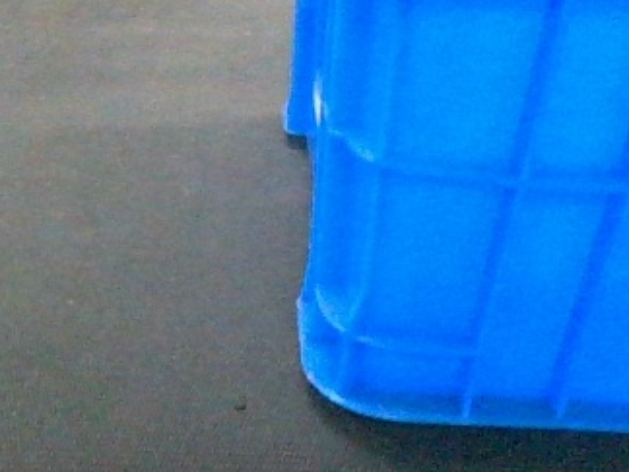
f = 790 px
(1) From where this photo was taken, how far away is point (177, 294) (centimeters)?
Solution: Somewhere near 32.0 centimeters.
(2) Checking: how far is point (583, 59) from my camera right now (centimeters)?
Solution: Approximately 20.1 centimeters.
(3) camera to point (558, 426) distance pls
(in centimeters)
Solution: That's 24.8 centimeters.
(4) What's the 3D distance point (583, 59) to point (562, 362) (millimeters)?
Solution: Just about 91 millimeters.
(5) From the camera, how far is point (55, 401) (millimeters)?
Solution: Depth: 254 millimeters.
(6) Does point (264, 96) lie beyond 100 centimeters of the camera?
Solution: no
